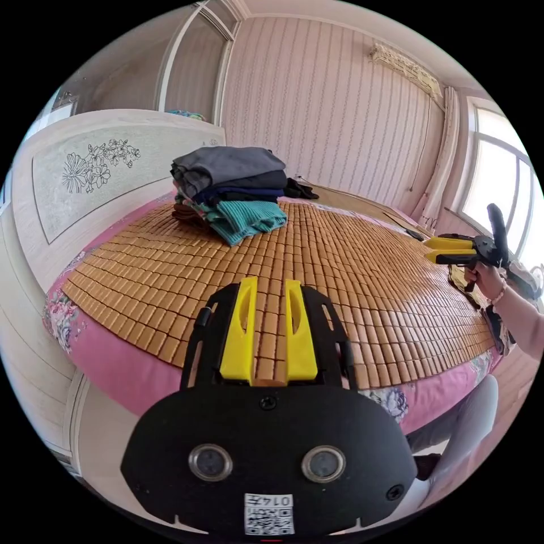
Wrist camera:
Q: How far is the point at (383, 402) away from the point at (273, 210)? Give it in mm. Format: JSON
A: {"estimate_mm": 511}
Q: The bamboo mat located at (352, 266) from the point at (209, 181), distance? Give it in mm. Format: JSON
A: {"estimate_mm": 417}
Q: Which is further off, the point at (209, 181) or the bamboo mat located at (352, 266)? Format: JSON
A: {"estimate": "bamboo mat located at (352, 266)"}
Q: In this image, which is closer: the point at (397, 200) or the point at (198, 145)? Format: JSON
A: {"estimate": "point at (198, 145)"}
Q: Tell me the distance from the camera to the point at (398, 194). Give it in mm. Format: JSON
A: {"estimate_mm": 1496}
